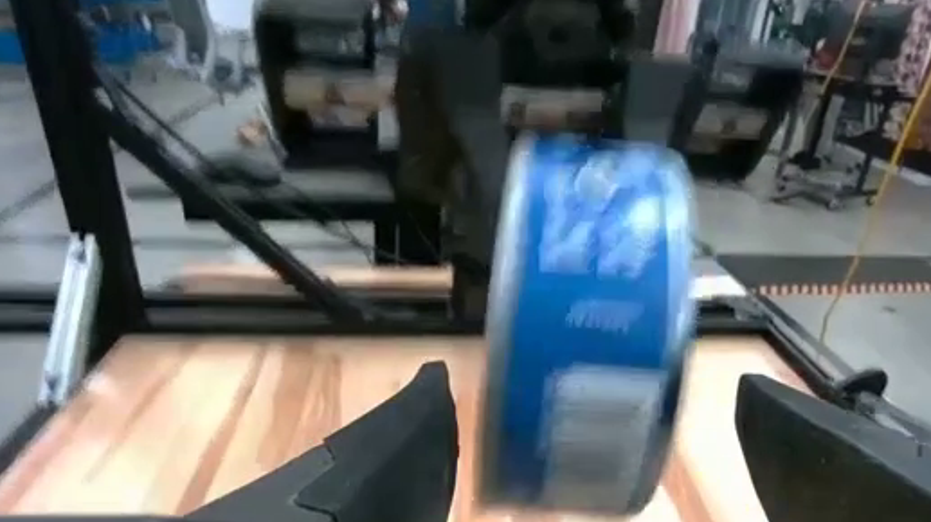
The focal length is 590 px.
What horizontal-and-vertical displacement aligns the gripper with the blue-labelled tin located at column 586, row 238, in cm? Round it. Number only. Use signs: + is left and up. (0, 3)
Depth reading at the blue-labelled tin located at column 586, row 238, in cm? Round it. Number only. 10
